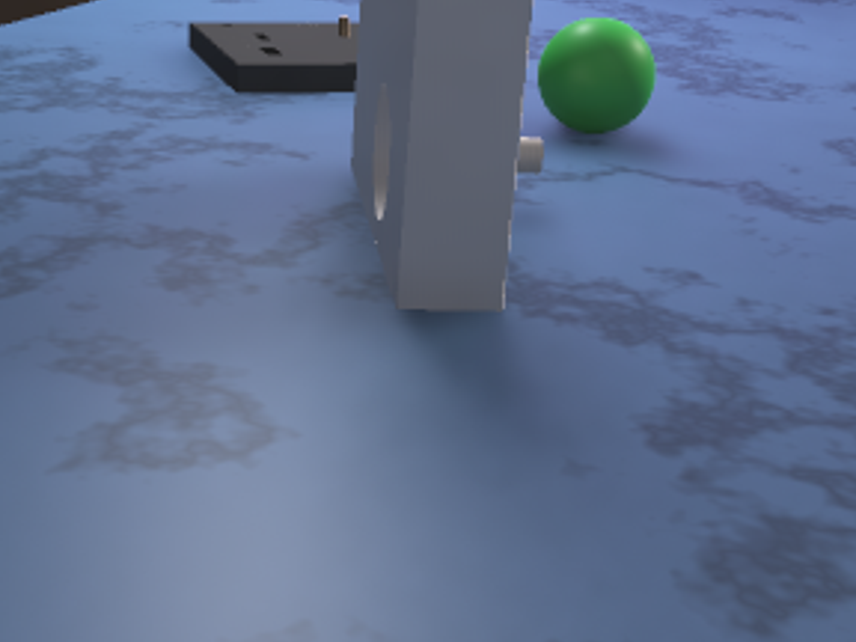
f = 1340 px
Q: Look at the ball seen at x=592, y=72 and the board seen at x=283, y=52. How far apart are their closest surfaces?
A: roughly 2.3 inches
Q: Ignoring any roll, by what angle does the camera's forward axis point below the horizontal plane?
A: roughly 21°
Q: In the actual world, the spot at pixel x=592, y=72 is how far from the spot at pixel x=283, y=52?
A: roughly 5.6 inches
